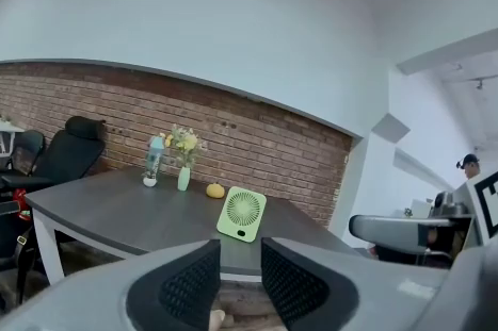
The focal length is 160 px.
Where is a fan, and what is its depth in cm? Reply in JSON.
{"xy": [243, 205], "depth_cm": 54.2}
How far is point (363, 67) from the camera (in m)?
1.155
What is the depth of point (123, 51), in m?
0.835
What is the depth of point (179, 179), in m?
0.832
